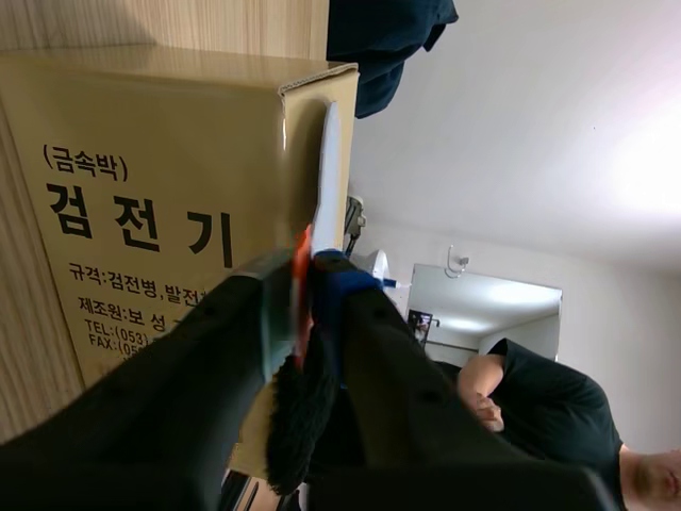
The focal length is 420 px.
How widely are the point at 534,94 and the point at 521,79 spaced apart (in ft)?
0.257

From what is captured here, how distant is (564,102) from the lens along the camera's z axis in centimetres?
130.9

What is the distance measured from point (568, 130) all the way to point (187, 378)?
1630mm

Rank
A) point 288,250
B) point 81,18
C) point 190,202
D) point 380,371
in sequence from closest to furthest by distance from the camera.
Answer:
point 380,371
point 288,250
point 190,202
point 81,18

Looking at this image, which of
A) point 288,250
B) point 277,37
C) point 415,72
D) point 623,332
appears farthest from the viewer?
point 623,332

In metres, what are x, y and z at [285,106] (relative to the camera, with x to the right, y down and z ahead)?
(-0.017, -0.042, 0.118)

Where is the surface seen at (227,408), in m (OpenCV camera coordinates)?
(-0.024, 0.031, 0.084)

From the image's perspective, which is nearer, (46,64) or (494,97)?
(46,64)

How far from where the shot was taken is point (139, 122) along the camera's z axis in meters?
0.128

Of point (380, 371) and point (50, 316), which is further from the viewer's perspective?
point (50, 316)

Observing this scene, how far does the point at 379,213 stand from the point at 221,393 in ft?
7.926

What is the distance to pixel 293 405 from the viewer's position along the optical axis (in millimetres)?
169

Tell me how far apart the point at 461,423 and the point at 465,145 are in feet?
5.646

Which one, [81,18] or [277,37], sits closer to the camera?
[81,18]

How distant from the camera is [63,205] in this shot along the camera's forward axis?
0.499 ft

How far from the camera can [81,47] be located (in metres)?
0.167

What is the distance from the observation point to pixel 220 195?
0.133 metres

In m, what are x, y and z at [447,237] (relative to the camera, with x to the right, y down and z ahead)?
(0.618, -0.094, 2.568)

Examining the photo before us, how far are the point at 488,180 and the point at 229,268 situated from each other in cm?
185.6

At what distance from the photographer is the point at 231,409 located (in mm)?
86

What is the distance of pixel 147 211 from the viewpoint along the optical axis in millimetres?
143

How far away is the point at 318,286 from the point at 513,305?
106.22 inches

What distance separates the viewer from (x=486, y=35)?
3.790 ft
